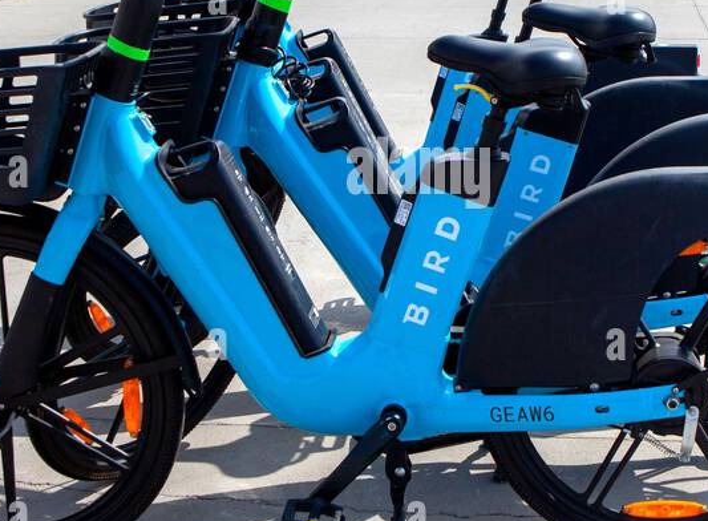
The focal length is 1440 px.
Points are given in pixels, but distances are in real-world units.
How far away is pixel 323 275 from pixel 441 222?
240 cm

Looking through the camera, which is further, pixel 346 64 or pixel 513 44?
pixel 346 64

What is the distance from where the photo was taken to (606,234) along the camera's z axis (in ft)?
9.33

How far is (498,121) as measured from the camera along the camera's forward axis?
2.92m

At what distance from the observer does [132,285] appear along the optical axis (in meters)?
2.94

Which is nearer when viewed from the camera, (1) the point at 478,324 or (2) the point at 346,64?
(1) the point at 478,324

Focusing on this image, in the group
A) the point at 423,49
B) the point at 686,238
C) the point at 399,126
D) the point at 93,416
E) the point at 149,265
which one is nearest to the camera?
the point at 686,238

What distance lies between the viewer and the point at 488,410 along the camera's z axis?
2.93 m

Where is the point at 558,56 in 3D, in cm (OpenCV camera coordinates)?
(40, -40, 281)

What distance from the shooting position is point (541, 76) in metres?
2.80

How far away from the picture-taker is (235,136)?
11.9ft

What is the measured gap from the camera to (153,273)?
3.39 meters

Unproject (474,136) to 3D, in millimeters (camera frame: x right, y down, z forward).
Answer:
(329, -337, 3894)

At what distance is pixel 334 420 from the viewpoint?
302 cm

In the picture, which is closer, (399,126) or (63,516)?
(63,516)

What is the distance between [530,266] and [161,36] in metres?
1.32

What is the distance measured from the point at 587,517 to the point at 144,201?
112 cm

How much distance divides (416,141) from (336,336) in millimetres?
4024

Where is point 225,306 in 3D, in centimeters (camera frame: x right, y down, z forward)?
(-27, 9, 299)

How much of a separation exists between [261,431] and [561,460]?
838 millimetres

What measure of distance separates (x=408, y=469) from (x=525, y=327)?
1.27 ft

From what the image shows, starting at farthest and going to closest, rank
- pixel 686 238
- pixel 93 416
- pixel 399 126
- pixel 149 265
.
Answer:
1. pixel 399 126
2. pixel 93 416
3. pixel 149 265
4. pixel 686 238

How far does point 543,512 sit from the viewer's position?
297 centimetres
